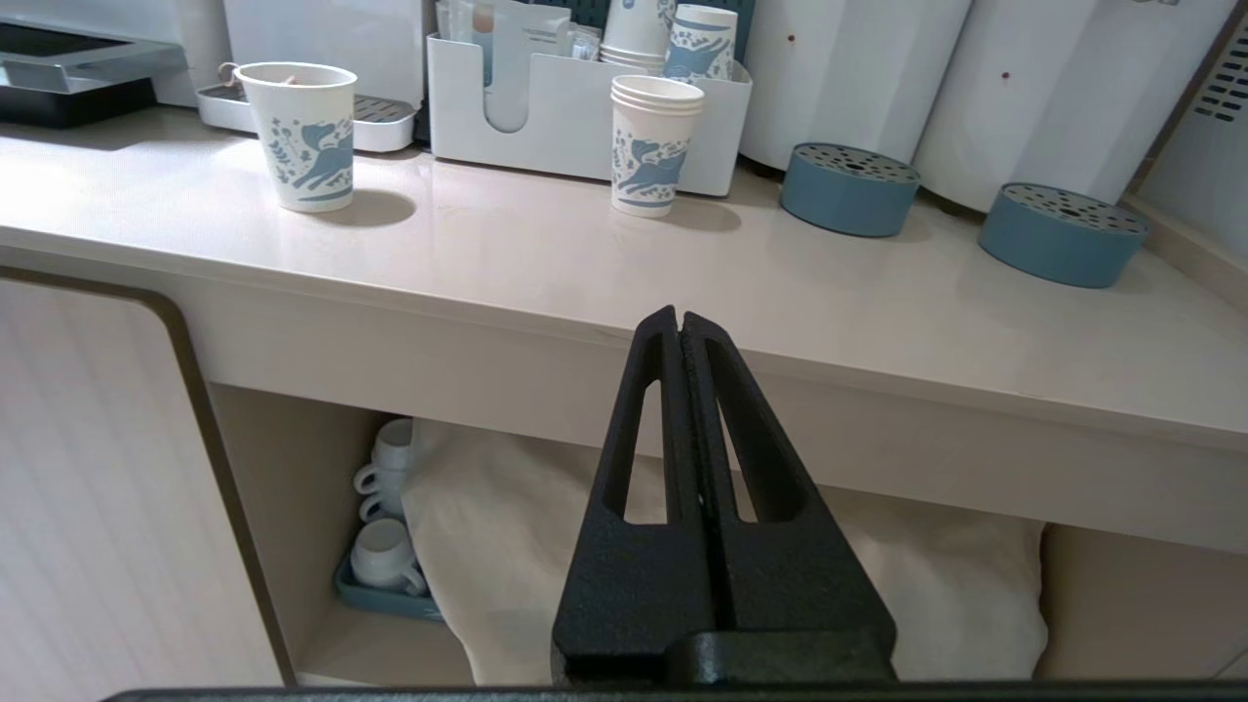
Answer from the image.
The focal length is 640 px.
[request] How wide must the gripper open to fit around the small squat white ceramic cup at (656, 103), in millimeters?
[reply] 60
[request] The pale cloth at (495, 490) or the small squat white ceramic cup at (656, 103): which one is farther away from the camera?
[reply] pale cloth
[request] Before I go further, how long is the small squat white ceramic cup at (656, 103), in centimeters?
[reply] 11.0
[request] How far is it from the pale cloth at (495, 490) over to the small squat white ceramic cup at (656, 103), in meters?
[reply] 0.425
